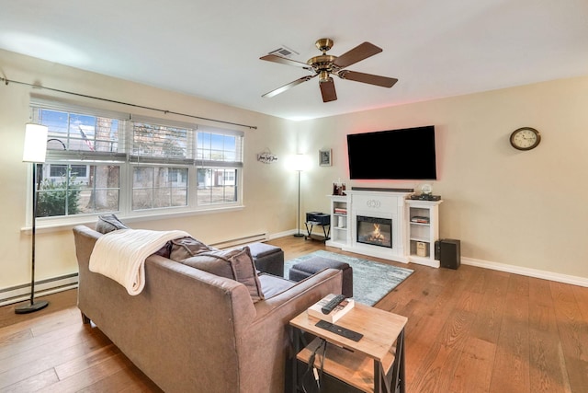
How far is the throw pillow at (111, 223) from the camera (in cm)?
211.3
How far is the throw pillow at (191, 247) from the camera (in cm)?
156.6
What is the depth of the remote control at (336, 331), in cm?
119.7
